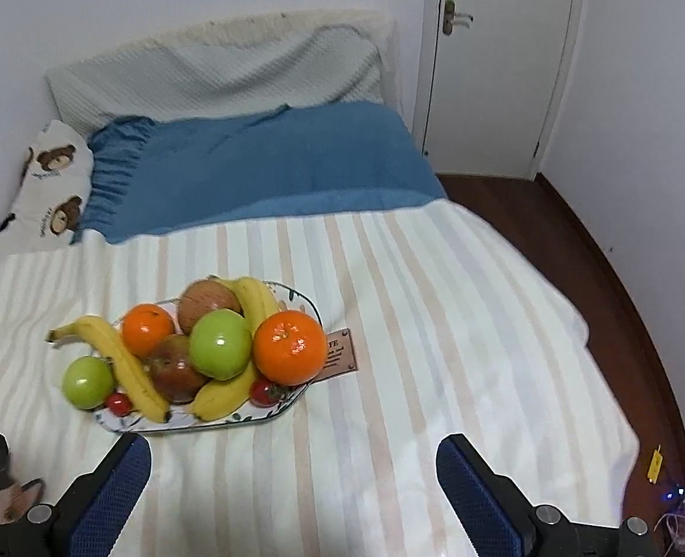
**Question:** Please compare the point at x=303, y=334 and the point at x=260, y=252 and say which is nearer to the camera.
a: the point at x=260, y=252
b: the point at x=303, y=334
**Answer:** b

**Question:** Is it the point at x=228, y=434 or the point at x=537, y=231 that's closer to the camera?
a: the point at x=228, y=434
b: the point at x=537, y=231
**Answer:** a

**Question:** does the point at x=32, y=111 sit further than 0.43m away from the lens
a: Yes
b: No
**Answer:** a

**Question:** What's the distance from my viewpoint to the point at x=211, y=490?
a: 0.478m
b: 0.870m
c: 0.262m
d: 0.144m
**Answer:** c

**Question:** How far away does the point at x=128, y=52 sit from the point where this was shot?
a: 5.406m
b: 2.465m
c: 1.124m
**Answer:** c

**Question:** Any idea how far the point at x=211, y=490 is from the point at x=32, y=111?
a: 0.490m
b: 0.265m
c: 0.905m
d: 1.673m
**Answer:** d

